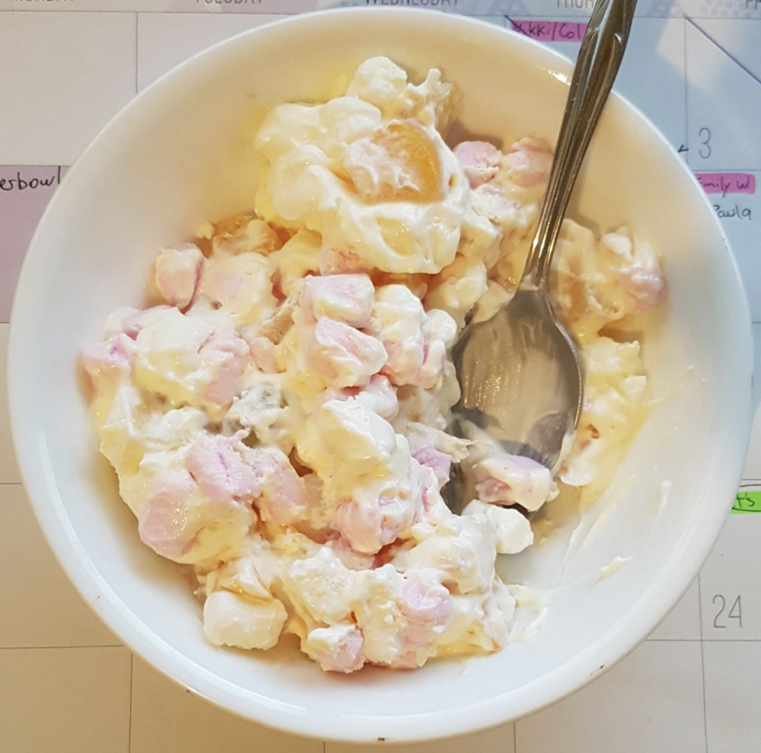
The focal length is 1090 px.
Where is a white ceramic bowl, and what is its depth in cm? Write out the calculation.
Position in the image: (215, 181)
Endpoints: (43, 219), (714, 530)
Apparent size = sqrt((714 - 43)^2 + (530 - 219)^2) = 740 px
Physical size ≈ 16.4 cm
Depth = focal length * physical size / apparent size = 1090 * 16.4 / 740 = 24.2 cm
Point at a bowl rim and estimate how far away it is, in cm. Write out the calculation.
Position in the image: (368, 722)
Endpoints: (46, 212), (584, 683)
Apparent size = sqrt((584 - 46)^2 + (683 - 212)^2) = 715 px
Physical size ≈ 14.9 cm
Depth = focal length * physical size / apparent size = 1090 * 14.9 / 715 = 22.7 cm
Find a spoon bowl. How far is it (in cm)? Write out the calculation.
Position in the image: (521, 380)
Endpoints: (516, 292), (533, 459)
Apparent size = sqrt((533 - 516)^2 + (459 - 292)^2) = 168 px
Physical size ≈ 4.0 cm
Depth = focal length * physical size / apparent size = 1090 * 4.0 / 168 = 26.0 cm
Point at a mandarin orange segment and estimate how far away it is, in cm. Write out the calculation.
Position in the image: (397, 165)
Endpoints: (351, 159), (441, 170)
Apparent size = sqrt((441 - 351)^2 + (170 - 159)^2) = 91 px
Physical size ≈ 2.0 cm
Depth = focal length * physical size / apparent size = 1090 * 2.0 / 91 = 24.0 cm
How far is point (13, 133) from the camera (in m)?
0.282
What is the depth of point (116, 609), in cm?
22.4
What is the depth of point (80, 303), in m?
0.242
